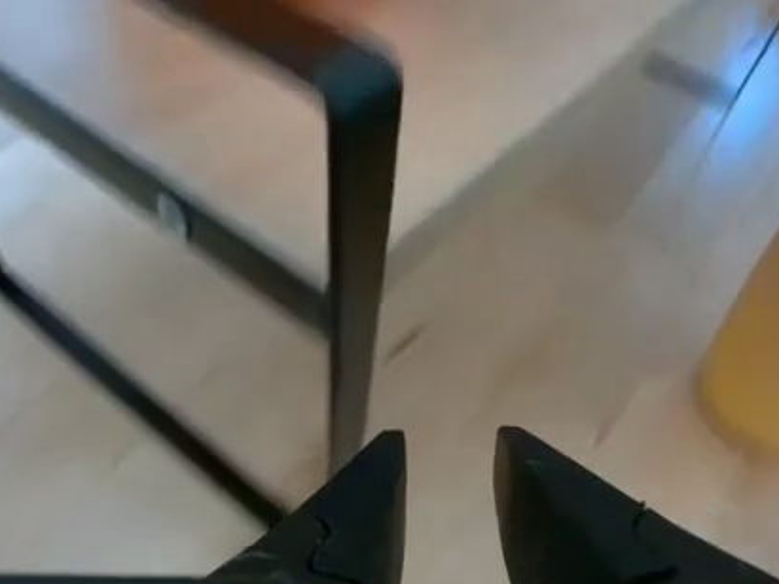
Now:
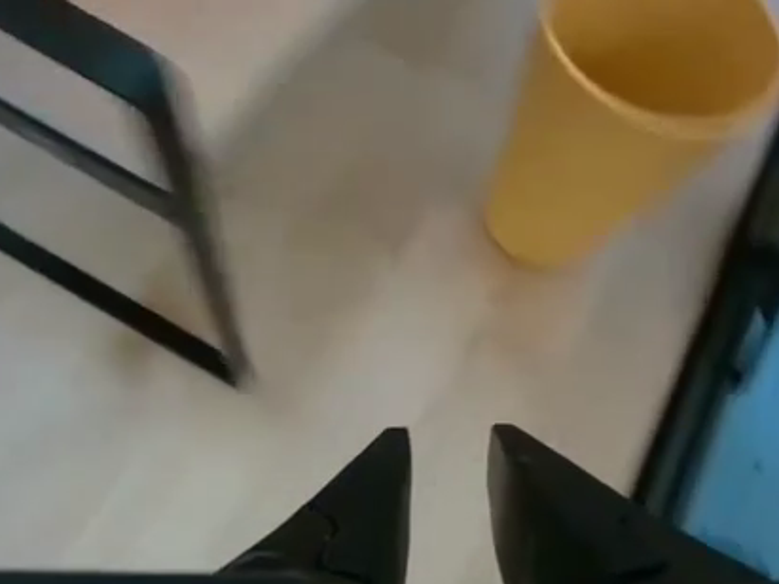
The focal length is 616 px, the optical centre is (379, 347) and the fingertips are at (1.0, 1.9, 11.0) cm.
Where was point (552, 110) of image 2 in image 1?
out of view
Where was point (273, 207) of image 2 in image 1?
[451, 365]
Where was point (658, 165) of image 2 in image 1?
out of view
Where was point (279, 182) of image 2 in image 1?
[456, 338]
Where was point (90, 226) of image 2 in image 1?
[232, 377]
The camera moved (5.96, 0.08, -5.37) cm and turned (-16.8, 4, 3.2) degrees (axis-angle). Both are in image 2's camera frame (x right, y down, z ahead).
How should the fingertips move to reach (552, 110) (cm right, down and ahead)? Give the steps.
Same point in image 1: out of view, so can't triangulate
Depth by eye ≈ 21.2 cm
Right of the camera = (x − centre x) × depth / focal length = (552 − 379) × 21.2 / 616 = 6.0 cm
Down from the camera = (y − centre y) × depth / focal length = (110 − 347) × 21.2 / 616 = -8.2 cm
Offset = (right, down, depth) − fingertips = (6.0, -8.2, 21.2) − (1.0, 1.9, 11.0) = (5.0, -10.1, 10.2) cm
Between the fingers? no
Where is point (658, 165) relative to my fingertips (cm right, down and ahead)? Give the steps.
Same point in image 1: out of view, so can't triangulate
Depth by eye ≈ 20.6 cm
Right of the camera = (x − centre x) × depth / focal length = (658 − 379) × 20.6 / 616 = 9.3 cm
Down from the camera = (y − centre y) × depth / focal length = (165 − 347) × 20.6 / 616 = -6.1 cm
Offset = (right, down, depth) − fingertips = (9.3, -6.1, 20.6) − (1.0, 1.9, 11.0) = (8.3, -8.0, 9.6) cm
Between the fingers? no
